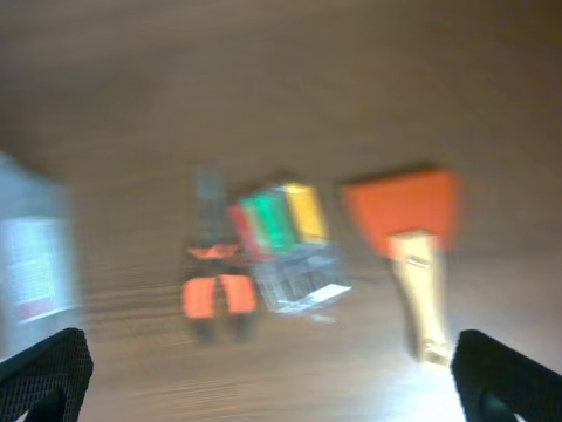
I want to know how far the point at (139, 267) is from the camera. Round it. 37 cm
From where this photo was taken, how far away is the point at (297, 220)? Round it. 36 cm
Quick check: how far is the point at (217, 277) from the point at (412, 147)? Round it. 23 cm
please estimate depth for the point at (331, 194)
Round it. 37 cm
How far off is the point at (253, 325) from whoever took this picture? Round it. 36 cm
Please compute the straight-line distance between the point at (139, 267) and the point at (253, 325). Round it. 12 cm
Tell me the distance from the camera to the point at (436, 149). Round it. 37 cm
